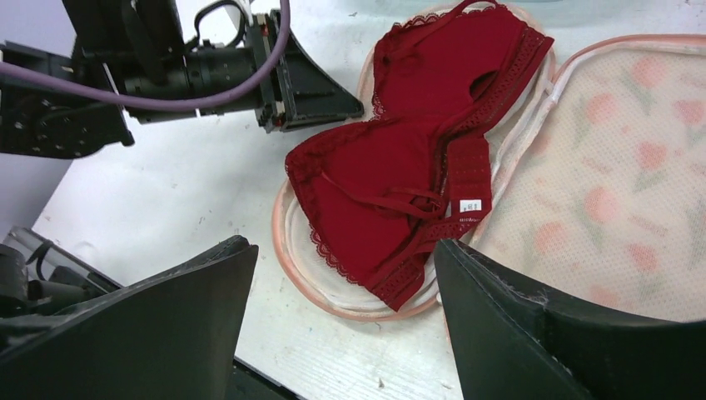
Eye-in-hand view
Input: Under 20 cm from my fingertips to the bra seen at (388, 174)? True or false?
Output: true
